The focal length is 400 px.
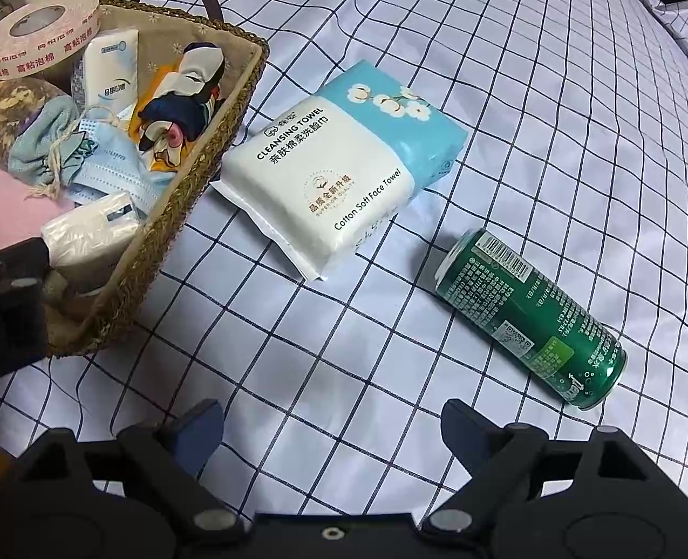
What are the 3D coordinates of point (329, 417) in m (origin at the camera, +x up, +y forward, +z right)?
(-0.083, 0.233, -0.009)

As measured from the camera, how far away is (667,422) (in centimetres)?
23.0

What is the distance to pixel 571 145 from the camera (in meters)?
0.313

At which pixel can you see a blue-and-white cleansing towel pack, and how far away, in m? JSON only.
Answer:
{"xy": [347, 167], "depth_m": 0.241}

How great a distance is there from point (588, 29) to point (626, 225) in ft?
0.985

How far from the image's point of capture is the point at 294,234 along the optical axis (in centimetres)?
24.3

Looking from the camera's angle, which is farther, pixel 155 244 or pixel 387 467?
pixel 387 467

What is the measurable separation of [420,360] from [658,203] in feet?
0.939

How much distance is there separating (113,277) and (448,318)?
21.0 cm

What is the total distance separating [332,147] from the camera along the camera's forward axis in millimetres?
244

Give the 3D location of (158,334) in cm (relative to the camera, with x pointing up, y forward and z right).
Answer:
(-3.4, 24.0, -12.0)

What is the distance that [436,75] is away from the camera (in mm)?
328

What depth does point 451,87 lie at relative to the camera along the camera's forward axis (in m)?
0.325

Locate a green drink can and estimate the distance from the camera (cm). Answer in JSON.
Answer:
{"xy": [536, 318], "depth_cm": 22.6}

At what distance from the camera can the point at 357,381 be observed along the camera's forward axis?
24.4cm

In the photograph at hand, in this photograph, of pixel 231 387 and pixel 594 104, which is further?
pixel 594 104

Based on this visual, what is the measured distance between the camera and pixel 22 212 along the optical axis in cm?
17.2

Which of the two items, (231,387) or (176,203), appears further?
(231,387)

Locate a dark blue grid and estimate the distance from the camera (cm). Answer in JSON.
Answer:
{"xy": [514, 113], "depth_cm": 31.7}

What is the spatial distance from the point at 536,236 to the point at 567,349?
0.355 feet
